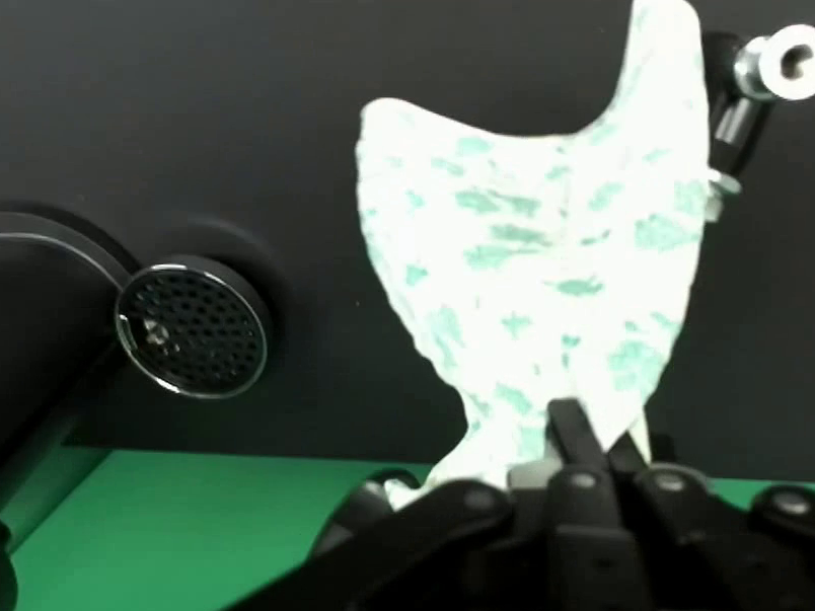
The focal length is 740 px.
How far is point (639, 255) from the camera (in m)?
0.172
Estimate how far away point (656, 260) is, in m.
0.171
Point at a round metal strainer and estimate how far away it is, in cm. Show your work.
Position in the image: (192, 320)
Edges: (139, 271), (251, 383)
Apparent size = sqrt((251 - 139)**2 + (383 - 271)**2) = 158 px
True size ~ 8.9 cm
Depth = focal length * true size / apparent size = 740 * 8.9 / 158 = 41.7 cm
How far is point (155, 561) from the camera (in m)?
0.707
